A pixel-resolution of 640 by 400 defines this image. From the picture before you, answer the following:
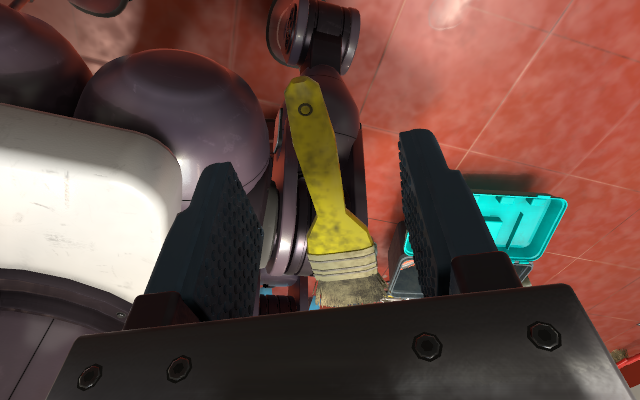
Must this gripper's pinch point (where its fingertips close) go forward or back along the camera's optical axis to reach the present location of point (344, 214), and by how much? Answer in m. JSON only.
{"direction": "forward", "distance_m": 0.068}

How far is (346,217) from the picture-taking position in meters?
0.201

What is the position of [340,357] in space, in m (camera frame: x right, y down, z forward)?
(0.003, 0.026, 0.061)

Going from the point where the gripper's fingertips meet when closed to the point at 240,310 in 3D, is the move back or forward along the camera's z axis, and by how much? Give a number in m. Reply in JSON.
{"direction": "back", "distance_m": 0.020}

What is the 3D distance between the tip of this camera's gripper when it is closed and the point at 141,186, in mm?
124

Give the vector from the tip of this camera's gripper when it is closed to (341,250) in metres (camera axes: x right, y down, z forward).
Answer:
(0.012, 0.034, 0.086)

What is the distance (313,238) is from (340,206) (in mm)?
30

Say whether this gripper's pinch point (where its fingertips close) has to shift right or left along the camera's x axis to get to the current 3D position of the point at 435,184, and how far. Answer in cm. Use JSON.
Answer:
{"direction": "right", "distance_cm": 2.8}

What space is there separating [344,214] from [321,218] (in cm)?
1.3

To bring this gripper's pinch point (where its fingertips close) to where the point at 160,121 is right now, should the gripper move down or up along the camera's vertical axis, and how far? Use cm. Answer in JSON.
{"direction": "up", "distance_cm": 4.8}

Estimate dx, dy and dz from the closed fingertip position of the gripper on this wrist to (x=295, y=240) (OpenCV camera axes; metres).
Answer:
(-0.023, 0.040, 0.190)

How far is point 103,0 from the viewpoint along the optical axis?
56.0 centimetres

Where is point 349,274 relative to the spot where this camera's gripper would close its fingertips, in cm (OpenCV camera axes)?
(1.8, 5.1, 10.0)

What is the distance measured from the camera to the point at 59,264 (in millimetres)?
247

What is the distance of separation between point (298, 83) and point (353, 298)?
0.159 m

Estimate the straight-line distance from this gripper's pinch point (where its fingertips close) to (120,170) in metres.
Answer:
0.130

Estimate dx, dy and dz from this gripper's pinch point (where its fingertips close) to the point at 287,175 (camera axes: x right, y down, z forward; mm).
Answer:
(-31, -18, 200)

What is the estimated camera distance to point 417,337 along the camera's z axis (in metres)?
0.060

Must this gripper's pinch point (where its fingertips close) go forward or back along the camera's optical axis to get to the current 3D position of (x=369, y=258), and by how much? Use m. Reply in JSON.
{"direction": "forward", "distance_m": 0.091}

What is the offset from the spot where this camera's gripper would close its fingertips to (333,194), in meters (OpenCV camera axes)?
(0.006, 0.001, 0.057)
